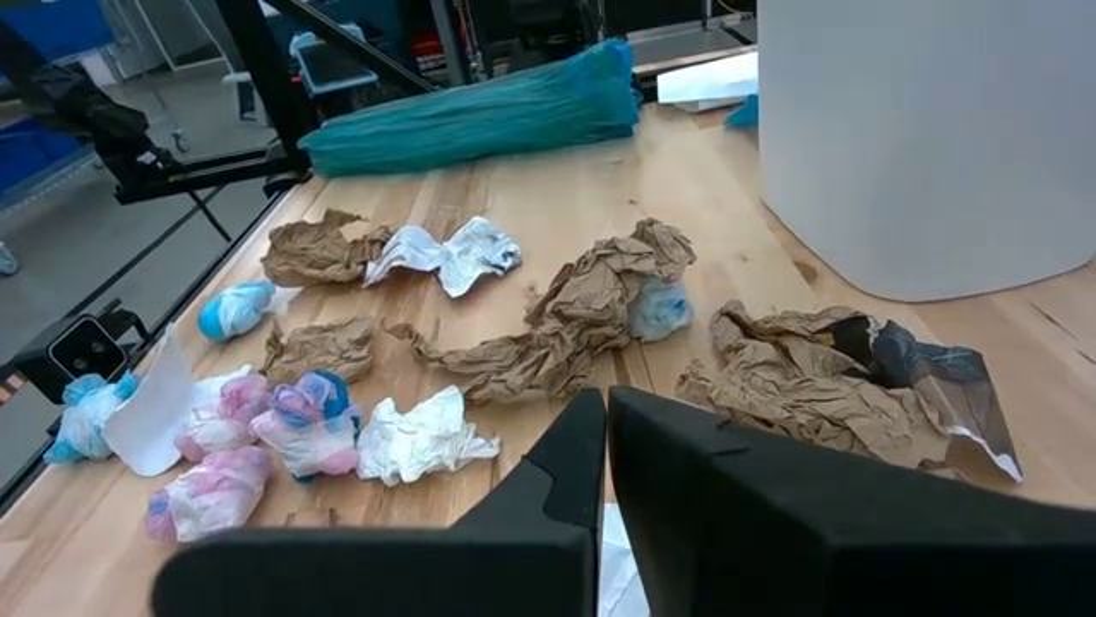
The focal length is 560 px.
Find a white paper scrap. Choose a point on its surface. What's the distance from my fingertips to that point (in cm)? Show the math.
Where the fingertips would meet: pixel (603, 406), depth ≈ 10.9 cm
White paper scrap: pixel (482, 251), depth ≈ 44.1 cm
Forward = object depth - fingertip depth = 44.1 - 10.9 = 33.2 cm
Right of the fingertips ≈ -6.4 cm
Down from the fingertips ≈ -6.7 cm
Distance = √(forward² + right² + down²) = √(33.2² + (-6.4)² + (-6.7)²) = 34.5 cm
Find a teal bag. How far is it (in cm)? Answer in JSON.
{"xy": [557, 105], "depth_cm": 59.5}
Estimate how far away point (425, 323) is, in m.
0.40
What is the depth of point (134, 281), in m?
2.61
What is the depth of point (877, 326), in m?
0.27
